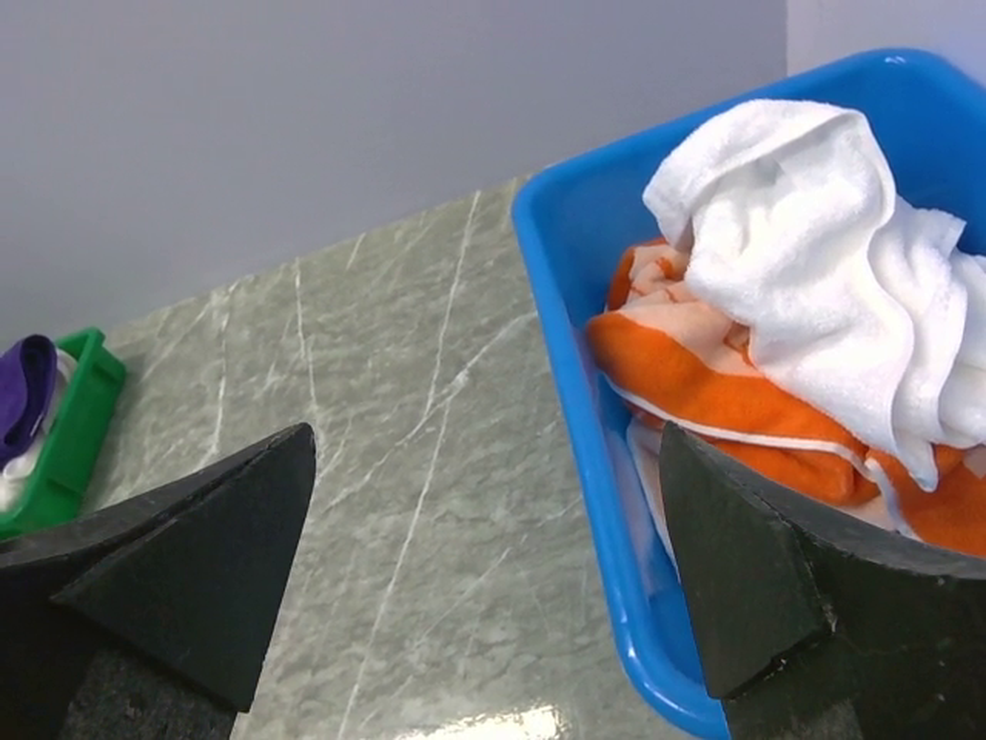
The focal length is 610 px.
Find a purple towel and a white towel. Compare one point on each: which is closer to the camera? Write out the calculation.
Purple towel: at (28, 366), depth: about 62.4 cm
White towel: at (854, 289), depth: about 35.2 cm
Comparison: 35.2 < 62.4
Answer: white towel
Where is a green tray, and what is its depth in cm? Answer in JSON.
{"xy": [50, 501], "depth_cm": 57.1}
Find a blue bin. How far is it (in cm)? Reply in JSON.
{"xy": [580, 211], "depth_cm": 48.6}
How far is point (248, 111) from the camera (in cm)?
61.3
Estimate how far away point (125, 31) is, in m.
0.54
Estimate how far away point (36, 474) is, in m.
0.57
